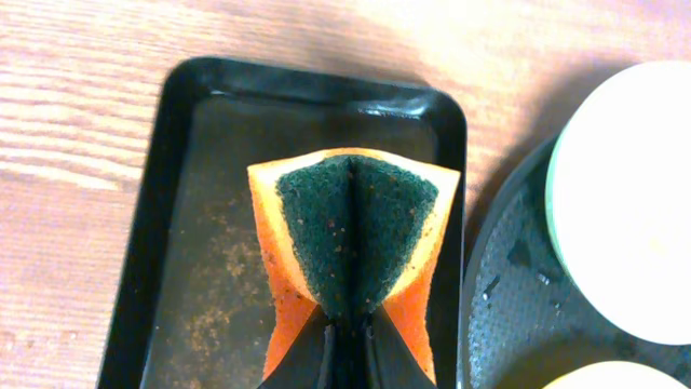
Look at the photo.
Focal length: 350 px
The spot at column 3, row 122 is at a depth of 22.8 cm.
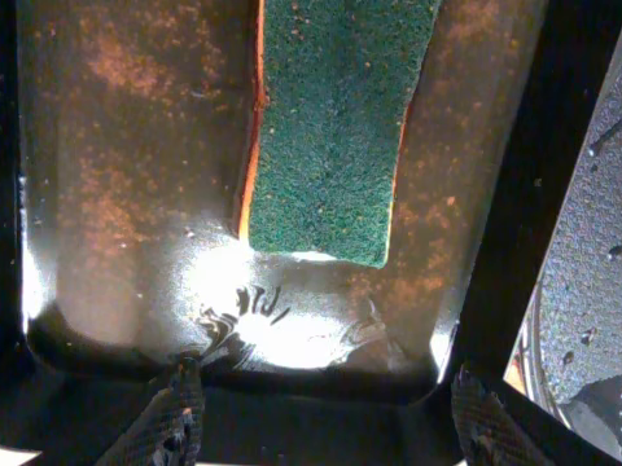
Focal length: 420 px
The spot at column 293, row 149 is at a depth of 12.7 cm.
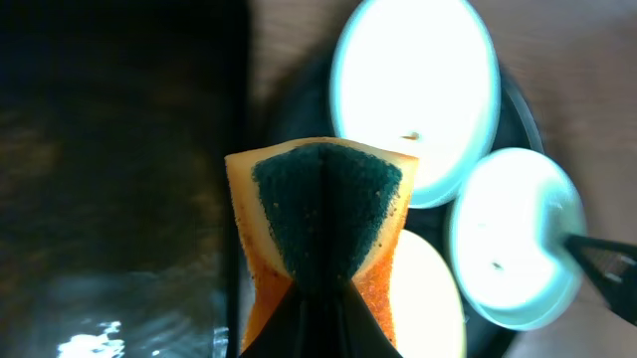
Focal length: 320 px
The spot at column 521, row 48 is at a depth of 39.9 cm.
